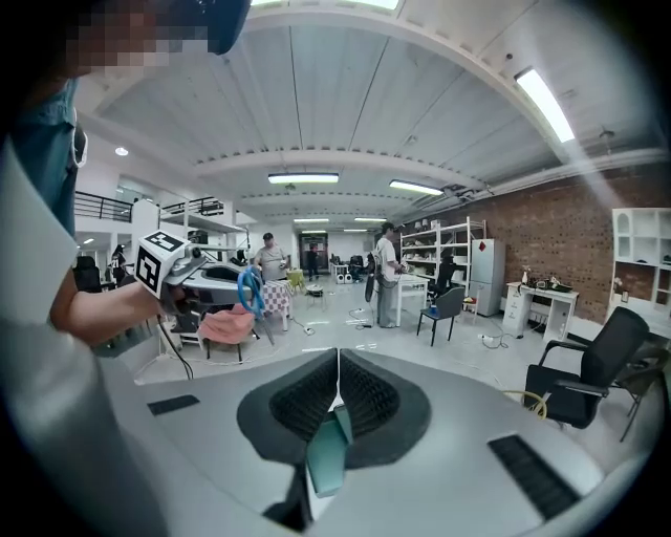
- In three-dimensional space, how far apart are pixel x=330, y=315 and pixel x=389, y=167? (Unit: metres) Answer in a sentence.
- Measured in 3D, the distance from pixel x=330, y=315 to pixel x=389, y=167 is 3.31 meters.
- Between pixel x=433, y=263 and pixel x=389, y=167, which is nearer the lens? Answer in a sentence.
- Checking pixel x=389, y=167 against pixel x=433, y=263, the one with less depth is pixel x=389, y=167.
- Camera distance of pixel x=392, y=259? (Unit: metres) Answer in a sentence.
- The camera's distance to pixel x=392, y=259 comes out to 2.42 meters.
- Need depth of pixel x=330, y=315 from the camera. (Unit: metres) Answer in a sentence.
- Pixel x=330, y=315 is at a depth of 3.51 meters.
